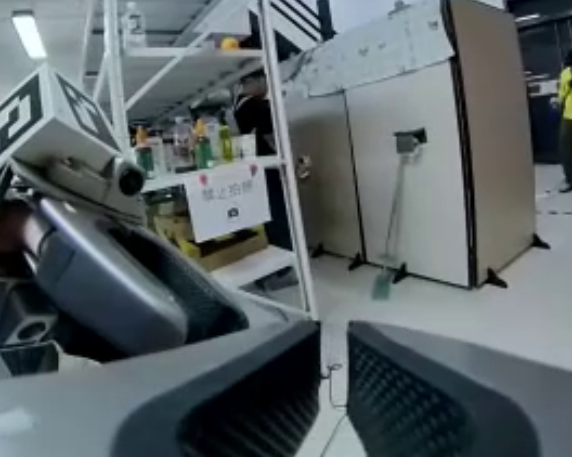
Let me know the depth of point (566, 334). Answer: about 1.2 m
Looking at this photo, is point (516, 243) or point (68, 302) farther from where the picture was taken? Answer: point (516, 243)
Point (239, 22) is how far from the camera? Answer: about 1.1 m
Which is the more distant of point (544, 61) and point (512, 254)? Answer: point (544, 61)
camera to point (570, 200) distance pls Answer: about 2.6 m
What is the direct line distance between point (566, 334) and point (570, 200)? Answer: about 2.2 m
